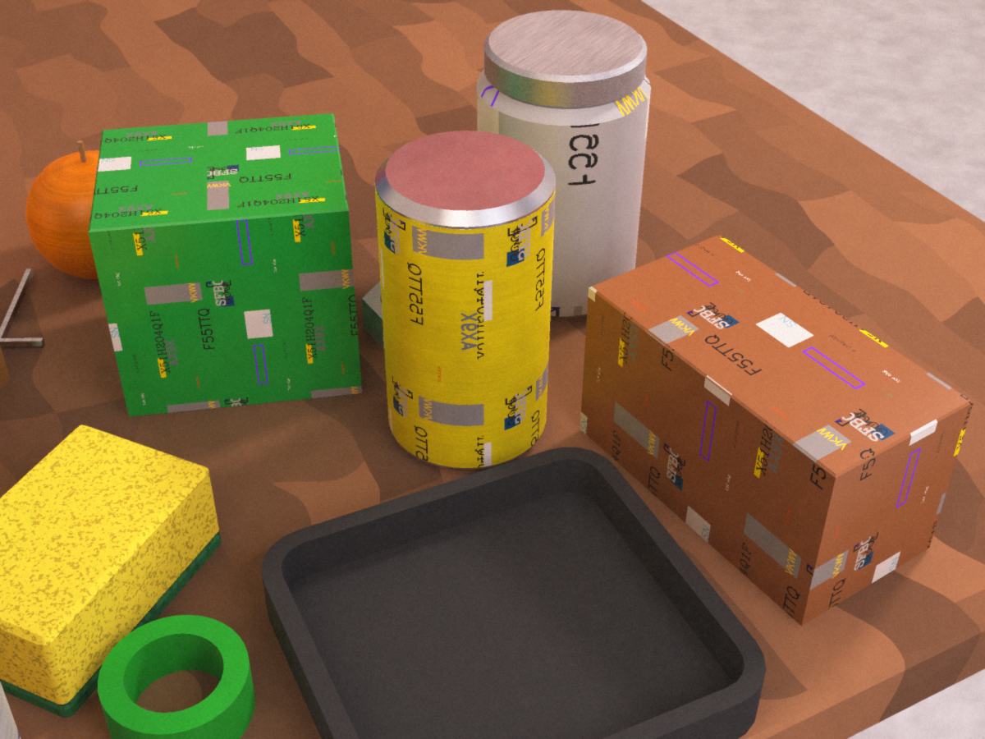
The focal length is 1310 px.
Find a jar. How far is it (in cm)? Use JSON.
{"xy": [581, 130], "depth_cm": 54.2}
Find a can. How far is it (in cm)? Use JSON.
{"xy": [466, 296], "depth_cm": 46.9}
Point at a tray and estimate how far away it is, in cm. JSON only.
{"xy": [510, 615], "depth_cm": 46.4}
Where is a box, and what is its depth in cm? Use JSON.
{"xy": [226, 263], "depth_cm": 51.3}
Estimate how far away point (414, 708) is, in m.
0.43
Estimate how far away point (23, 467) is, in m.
0.53
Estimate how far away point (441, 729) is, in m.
0.43
